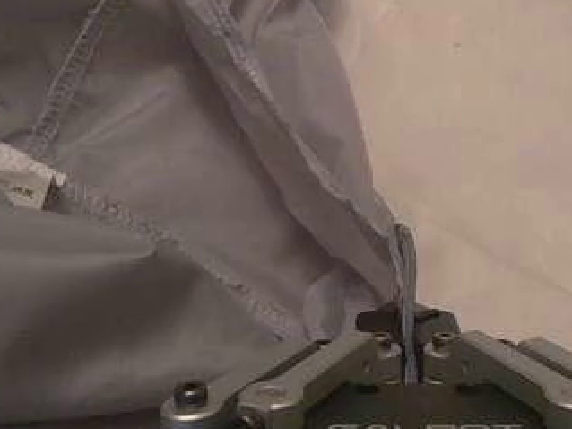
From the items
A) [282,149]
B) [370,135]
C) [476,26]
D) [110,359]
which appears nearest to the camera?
[110,359]

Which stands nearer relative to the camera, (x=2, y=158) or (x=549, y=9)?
(x=2, y=158)

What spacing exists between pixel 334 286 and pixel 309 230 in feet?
0.072

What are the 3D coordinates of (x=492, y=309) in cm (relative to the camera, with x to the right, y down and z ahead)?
(8.8, 4.1, 29.6)

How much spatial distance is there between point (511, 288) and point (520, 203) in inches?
2.15

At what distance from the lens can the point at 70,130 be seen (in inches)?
9.96

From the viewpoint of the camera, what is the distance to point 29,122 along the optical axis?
0.811ft

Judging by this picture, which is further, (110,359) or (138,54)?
(138,54)

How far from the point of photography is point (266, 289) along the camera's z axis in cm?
25.0

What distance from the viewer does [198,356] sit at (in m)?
0.213

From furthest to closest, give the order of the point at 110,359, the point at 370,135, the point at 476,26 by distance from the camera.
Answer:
the point at 476,26 → the point at 370,135 → the point at 110,359

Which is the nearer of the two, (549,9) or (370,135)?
(370,135)

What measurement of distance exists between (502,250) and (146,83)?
0.175 meters

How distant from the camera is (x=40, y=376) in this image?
0.615 ft

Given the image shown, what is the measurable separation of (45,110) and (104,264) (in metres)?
0.081

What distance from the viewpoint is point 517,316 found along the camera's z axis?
0.981 feet

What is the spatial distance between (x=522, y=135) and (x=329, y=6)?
125mm

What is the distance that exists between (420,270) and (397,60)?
0.412ft

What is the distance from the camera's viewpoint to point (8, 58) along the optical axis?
0.247 meters

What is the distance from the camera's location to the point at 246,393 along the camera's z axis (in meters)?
0.132

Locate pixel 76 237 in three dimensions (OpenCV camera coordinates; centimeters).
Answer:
(-5.8, 0.6, 20.6)

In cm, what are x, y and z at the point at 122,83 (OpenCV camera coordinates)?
(-6.0, -4.9, 26.6)

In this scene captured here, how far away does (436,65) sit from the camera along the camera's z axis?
371 mm
